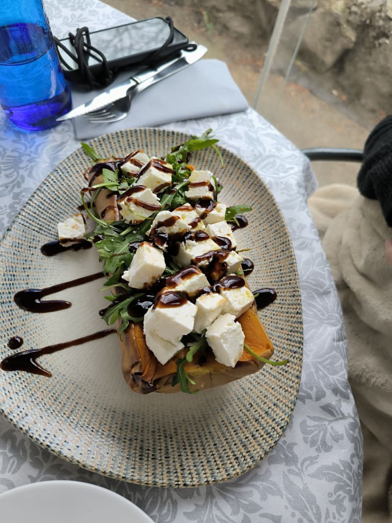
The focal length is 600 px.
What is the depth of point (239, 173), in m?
0.624
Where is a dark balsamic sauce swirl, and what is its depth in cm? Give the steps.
Location: (49, 305)
Edge pixels: (18, 305), (102, 275)
Size in pixels = sqrt((102 - 18)**2 + (305 - 275)**2) = 89 px
Real size ~ 7.9 cm
Distance from the camera = focal length * real size / size in pixels = 600 * 7.9 / 89 = 53.3 cm
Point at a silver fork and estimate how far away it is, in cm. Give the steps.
Location: (140, 86)
Edge pixels: (91, 122), (203, 46)
Size in pixels = sqrt((203 - 91)**2 + (122 - 46)**2) = 135 px
Real size ~ 14.8 cm
Distance from the camera = focal length * real size / size in pixels = 600 * 14.8 / 135 = 65.8 cm
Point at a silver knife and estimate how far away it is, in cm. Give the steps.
Location: (138, 81)
Edge pixels: (57, 121), (206, 48)
Size in pixels = sqrt((206 - 57)**2 + (121 - 48)**2) = 166 px
Real size ~ 18.3 cm
Distance from the camera = focal length * real size / size in pixels = 600 * 18.3 / 166 = 66.1 cm
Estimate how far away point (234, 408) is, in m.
0.509
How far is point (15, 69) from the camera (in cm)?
57.4
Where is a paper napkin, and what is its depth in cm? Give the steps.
Location: (170, 99)
Edge pixels: (73, 122), (236, 85)
Size in pixels = sqrt((236 - 73)**2 + (122 - 85)**2) = 167 px
Real size ~ 18.8 cm
Distance from the camera = focal length * real size / size in pixels = 600 * 18.8 / 167 = 67.5 cm
